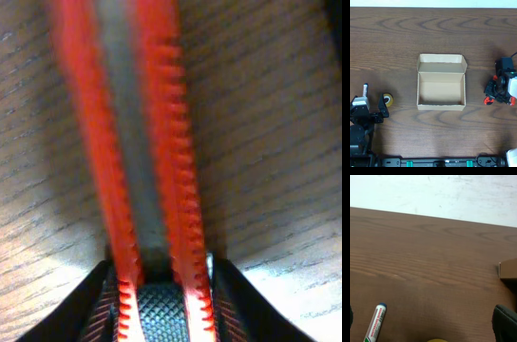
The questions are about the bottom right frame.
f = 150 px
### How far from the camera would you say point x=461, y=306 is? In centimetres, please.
I'd say 28.0cm.

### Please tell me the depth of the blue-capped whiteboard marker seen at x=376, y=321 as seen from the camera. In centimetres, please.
21.6cm or so.

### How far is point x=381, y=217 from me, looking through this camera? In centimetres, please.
Close to 52.6cm.

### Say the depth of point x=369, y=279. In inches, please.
Around 11.7in.

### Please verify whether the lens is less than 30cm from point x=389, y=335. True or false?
true

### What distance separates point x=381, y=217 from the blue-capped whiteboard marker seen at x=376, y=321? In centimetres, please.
Estimated: 40.3cm.

